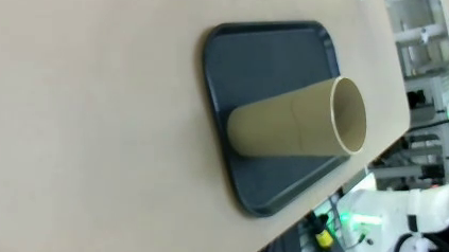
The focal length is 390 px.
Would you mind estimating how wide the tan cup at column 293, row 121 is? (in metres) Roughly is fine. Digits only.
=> 0.07
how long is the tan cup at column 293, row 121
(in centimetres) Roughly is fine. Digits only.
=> 17
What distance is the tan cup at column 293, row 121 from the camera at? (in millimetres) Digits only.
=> 408
